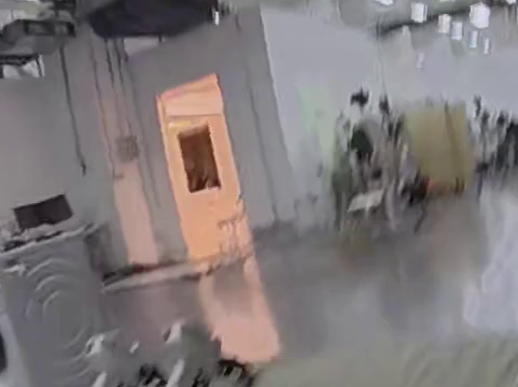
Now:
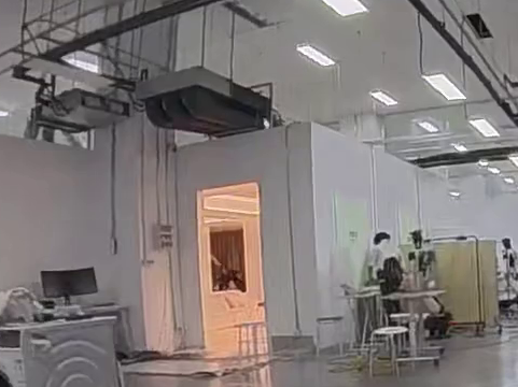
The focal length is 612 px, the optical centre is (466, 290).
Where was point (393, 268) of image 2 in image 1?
[361, 139]
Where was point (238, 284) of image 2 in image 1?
[213, 182]
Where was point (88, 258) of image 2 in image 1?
[57, 185]
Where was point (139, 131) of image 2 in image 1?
[87, 48]
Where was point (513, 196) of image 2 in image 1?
[480, 54]
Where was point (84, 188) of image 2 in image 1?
[42, 117]
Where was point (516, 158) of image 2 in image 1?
[477, 14]
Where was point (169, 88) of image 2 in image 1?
out of view
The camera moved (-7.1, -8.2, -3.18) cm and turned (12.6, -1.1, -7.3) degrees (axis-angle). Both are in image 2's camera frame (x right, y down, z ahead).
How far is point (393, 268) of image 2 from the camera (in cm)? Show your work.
Same point in image 1: (361, 139)
Lens distortion: small
With the camera's turn undone = (361, 139) rotated by (-12.6, 1.1, 7.3) degrees = (387, 266)
Disparity in x = 387 - 393 = -6 px, too small to triangulate
Estimated depth ≈ 680.5 cm
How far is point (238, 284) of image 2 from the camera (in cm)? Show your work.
Same point in image 1: (213, 182)
Lens distortion: too large to triangulate
Estimated depth ≈ 774.7 cm
